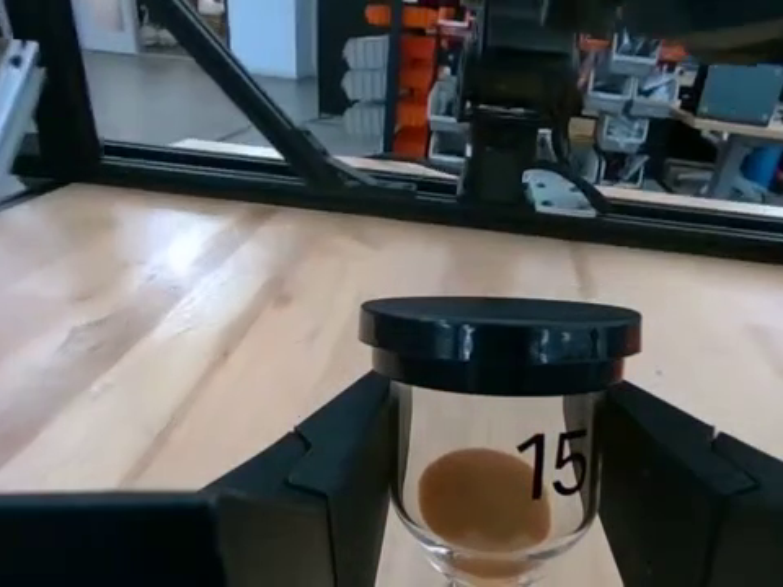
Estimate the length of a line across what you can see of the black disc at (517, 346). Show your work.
Real span: about 4.4 cm
Opposite edges: (365, 342), (638, 350)
Apparent span = sqrt((638 - 365)^2 + (350 - 342)^2) = 273 px
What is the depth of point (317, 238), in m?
0.39
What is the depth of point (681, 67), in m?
1.84
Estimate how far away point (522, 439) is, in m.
0.08
